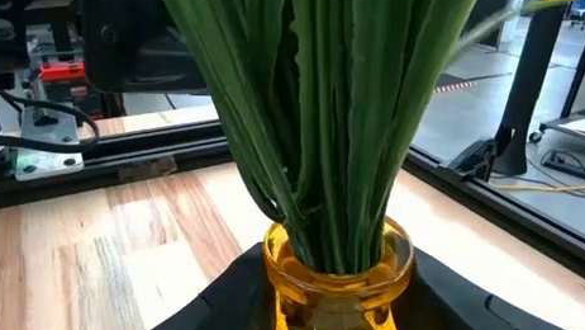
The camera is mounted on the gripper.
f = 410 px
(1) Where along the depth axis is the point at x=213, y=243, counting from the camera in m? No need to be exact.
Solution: ~0.30 metres
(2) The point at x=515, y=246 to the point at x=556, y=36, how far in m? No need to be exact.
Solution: ~2.26 metres
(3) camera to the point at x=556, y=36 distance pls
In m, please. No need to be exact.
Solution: ~2.10 metres
